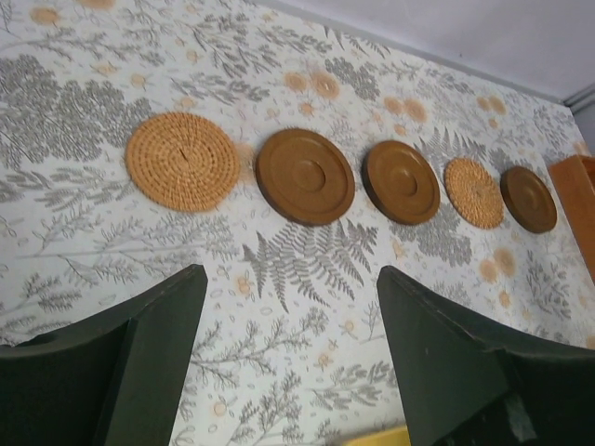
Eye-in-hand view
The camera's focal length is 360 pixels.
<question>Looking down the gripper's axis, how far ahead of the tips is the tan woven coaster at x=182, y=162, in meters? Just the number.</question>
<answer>0.168</answer>
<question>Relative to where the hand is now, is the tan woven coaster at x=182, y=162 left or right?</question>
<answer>left</answer>
